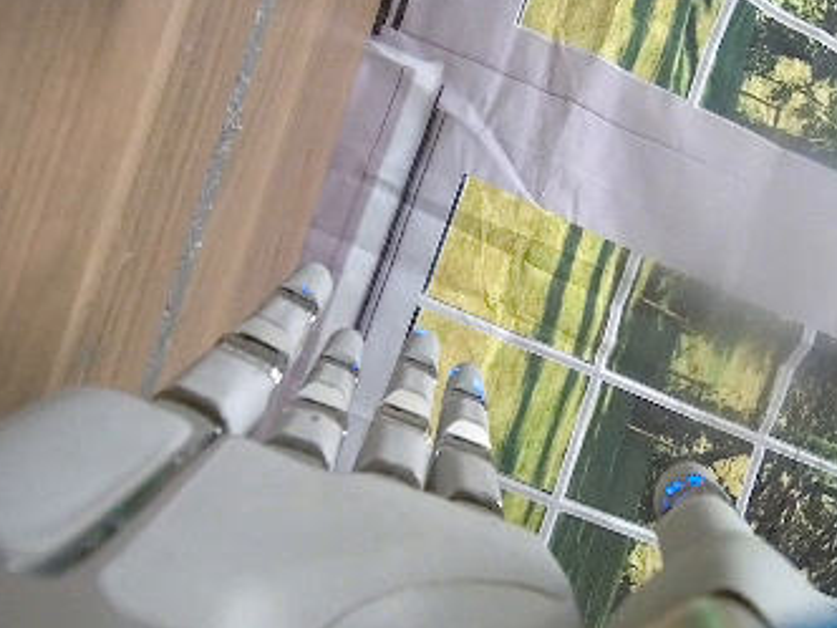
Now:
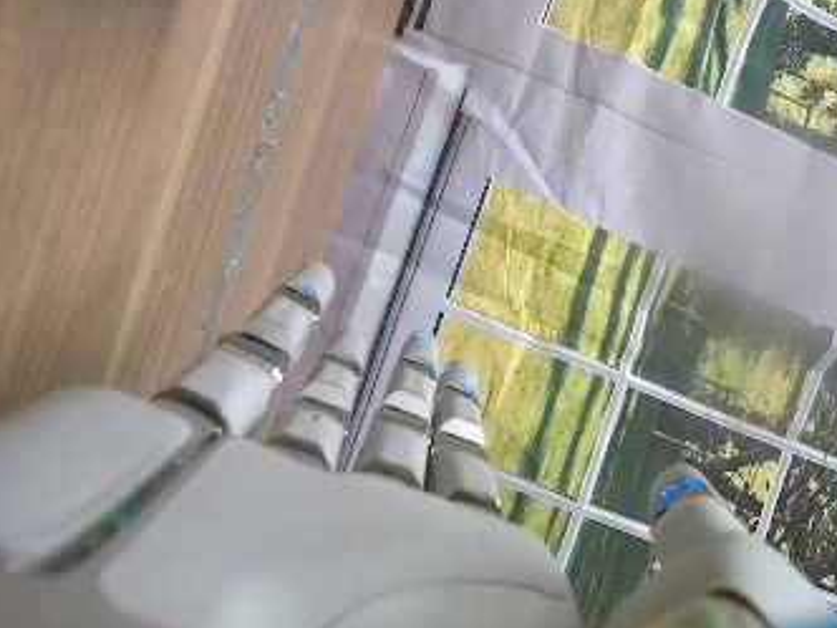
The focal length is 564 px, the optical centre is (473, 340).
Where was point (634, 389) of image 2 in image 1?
[608, 384]
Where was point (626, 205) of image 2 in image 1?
[600, 202]
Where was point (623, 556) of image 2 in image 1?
[600, 550]
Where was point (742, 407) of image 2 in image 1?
[715, 402]
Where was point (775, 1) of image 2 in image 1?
[744, 4]
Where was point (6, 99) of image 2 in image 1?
out of view
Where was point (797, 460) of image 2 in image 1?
[771, 454]
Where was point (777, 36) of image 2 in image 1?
[746, 39]
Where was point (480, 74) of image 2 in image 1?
[455, 72]
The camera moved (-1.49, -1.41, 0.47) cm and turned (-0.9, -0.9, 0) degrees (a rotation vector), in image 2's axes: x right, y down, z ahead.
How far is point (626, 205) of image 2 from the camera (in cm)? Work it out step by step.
In image 1: (600, 202)
Lens distortion: small, but non-square pixels can throw off triangulation
Depth: about 56.7 cm
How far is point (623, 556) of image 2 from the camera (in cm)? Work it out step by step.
In image 1: (600, 550)
Lens distortion: small, but non-square pixels can throw off triangulation
Depth: about 57.9 cm
